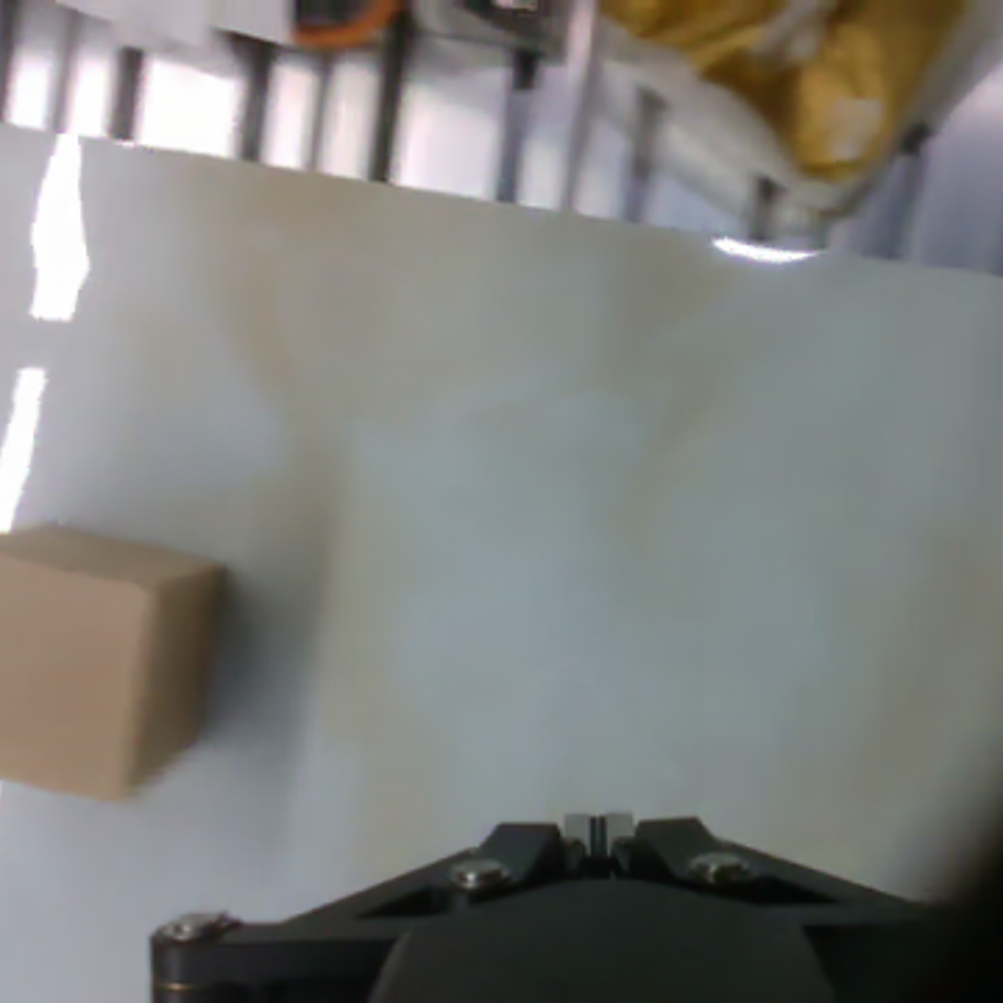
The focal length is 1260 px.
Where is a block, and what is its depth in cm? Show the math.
Location: (71, 611)
Edge pixels: (48, 788), (85, 534)
Size in the image = √((85 - 48)² + (788 - 534)²) = 257 px
Real size ≈ 7.4 cm
Depth = focal length · real size / size in the image = 1260 · 7.4 / 257 = 36.3 cm
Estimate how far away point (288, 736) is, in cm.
39.6
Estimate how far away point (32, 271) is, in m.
0.39
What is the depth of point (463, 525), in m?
0.39
